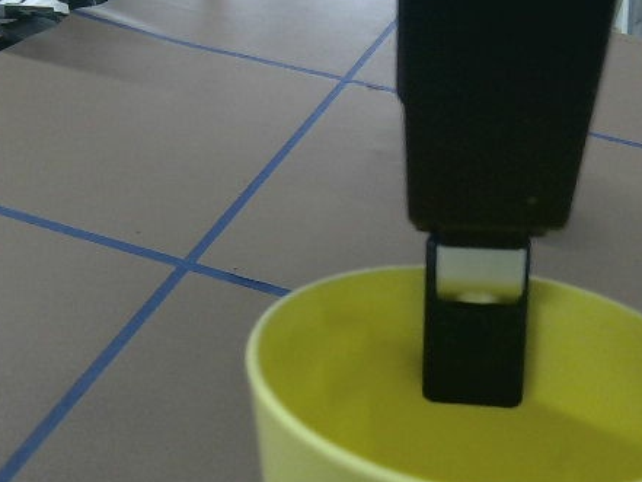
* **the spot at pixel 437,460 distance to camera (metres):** 0.17
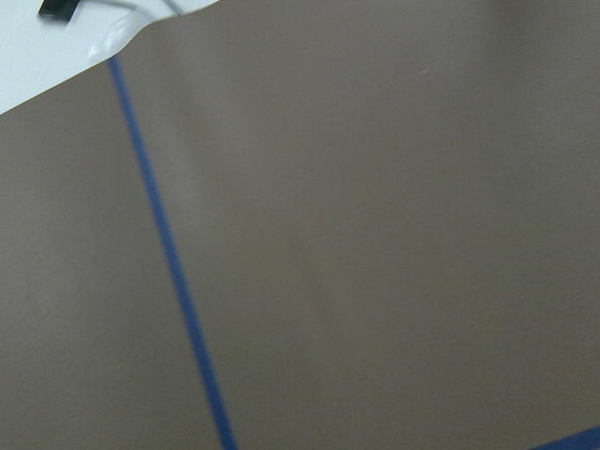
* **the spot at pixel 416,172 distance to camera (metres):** 0.33
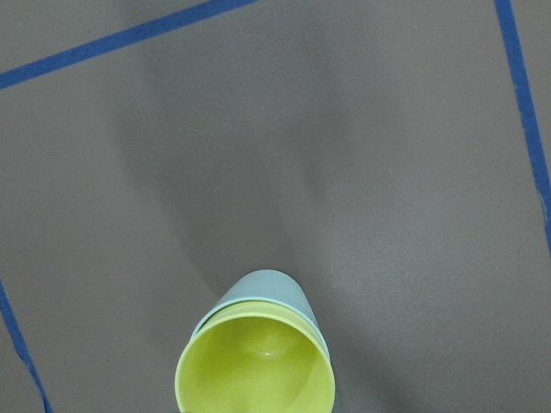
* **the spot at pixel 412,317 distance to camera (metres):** 0.29
